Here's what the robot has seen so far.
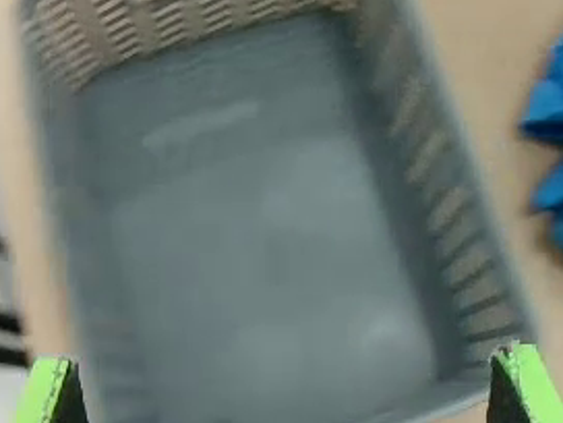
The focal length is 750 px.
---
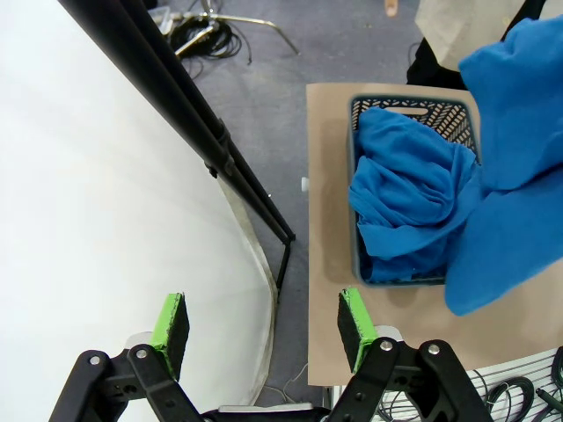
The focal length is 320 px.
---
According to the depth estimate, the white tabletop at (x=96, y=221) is 44 cm from the camera.
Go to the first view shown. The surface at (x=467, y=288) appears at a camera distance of 45 cm.
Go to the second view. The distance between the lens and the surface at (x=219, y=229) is 110 cm.
